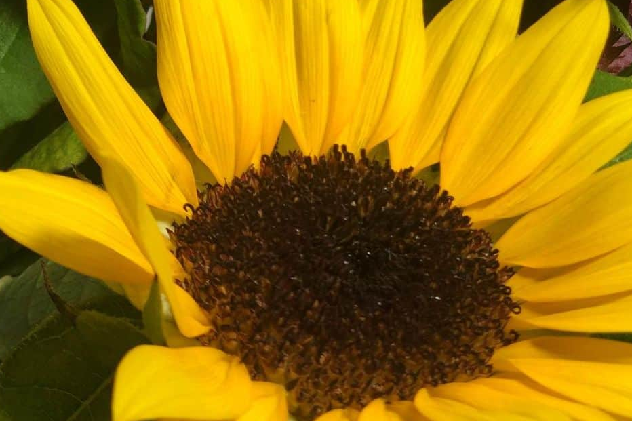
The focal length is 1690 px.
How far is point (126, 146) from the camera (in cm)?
30.3
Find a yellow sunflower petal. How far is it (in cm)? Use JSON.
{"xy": [213, 42], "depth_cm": 30.9}
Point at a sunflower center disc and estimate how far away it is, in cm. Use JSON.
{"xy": [343, 279], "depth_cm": 30.9}
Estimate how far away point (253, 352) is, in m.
0.296
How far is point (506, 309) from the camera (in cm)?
31.5
